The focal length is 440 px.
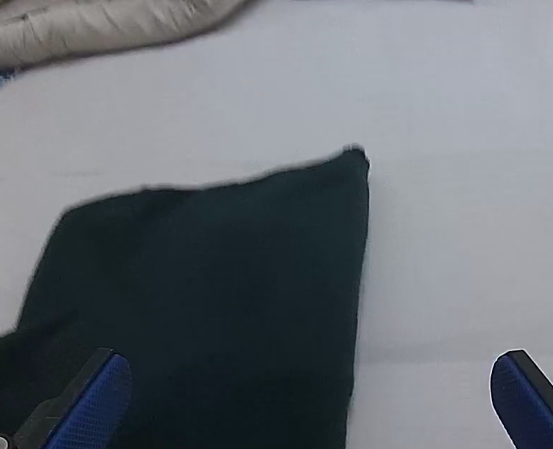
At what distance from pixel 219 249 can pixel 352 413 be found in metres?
0.148

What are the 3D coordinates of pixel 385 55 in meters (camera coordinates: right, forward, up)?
(0.160, 0.619, 0.256)

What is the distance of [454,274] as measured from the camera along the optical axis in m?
0.308

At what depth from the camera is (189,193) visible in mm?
379

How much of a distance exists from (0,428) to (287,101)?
1.574 feet

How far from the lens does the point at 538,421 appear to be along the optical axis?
0.262ft

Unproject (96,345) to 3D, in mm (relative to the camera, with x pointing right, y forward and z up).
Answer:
(-122, 271, -79)

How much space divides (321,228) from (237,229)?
6.3cm

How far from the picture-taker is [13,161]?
58.3 cm

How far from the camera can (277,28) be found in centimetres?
77.9

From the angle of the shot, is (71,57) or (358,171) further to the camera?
(71,57)

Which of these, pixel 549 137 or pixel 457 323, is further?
pixel 549 137

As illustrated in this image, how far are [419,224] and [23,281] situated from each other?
374mm

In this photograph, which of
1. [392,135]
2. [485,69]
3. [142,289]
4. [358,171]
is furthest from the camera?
[485,69]

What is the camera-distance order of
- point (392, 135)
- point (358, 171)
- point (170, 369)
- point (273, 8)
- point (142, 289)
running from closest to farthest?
point (170, 369) → point (142, 289) → point (358, 171) → point (392, 135) → point (273, 8)

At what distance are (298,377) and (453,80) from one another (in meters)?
0.466

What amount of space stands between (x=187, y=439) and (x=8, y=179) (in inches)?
19.57

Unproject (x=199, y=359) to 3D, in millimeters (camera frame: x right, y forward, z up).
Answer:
(-47, 254, -81)

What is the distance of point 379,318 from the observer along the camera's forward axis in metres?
0.291

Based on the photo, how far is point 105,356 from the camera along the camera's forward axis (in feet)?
0.356

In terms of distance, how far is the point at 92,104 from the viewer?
2.187 ft

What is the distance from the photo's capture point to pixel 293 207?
1.115 feet

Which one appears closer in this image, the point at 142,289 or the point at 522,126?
the point at 142,289
